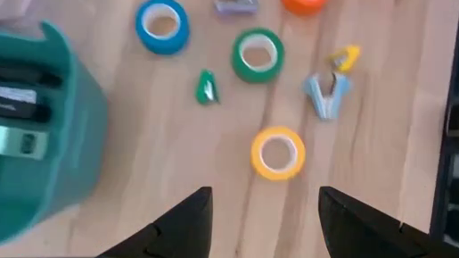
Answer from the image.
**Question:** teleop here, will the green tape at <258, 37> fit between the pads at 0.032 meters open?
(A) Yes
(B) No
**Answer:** B

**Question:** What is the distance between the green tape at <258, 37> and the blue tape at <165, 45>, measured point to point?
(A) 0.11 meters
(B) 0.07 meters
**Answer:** A

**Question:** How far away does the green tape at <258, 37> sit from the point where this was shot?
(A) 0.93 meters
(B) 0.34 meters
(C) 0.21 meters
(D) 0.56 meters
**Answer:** B

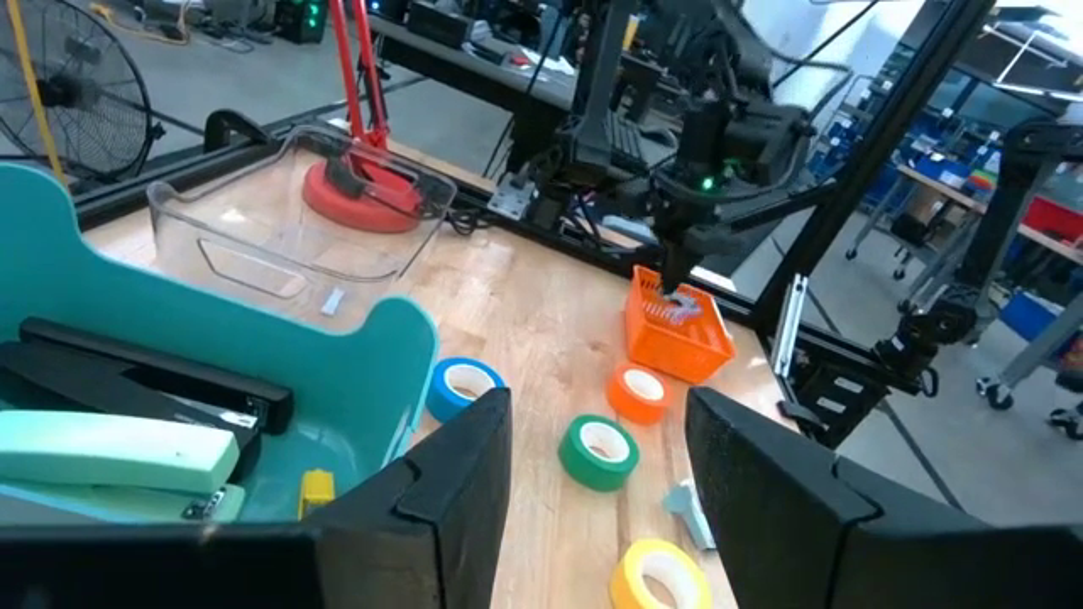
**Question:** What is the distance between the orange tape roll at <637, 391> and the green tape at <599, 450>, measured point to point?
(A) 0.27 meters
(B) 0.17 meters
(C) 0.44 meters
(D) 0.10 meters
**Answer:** D

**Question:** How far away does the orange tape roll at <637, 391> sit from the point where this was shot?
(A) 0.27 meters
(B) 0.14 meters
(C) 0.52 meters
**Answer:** C

